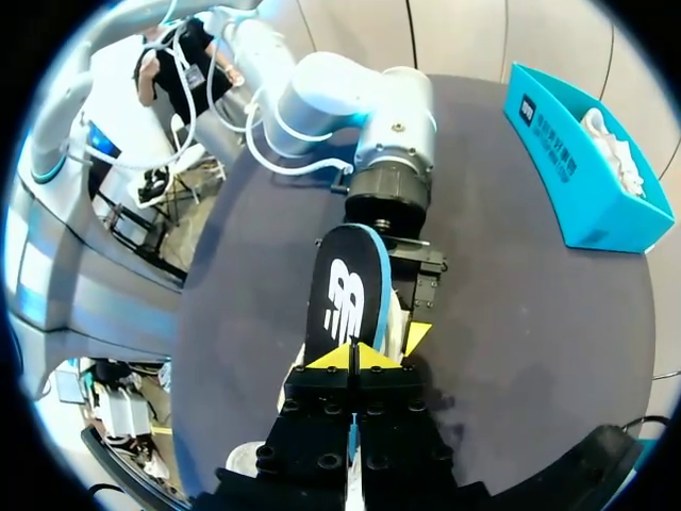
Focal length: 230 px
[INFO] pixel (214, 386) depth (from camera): 25 cm
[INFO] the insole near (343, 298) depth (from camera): 13 cm
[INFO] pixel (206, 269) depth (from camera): 33 cm
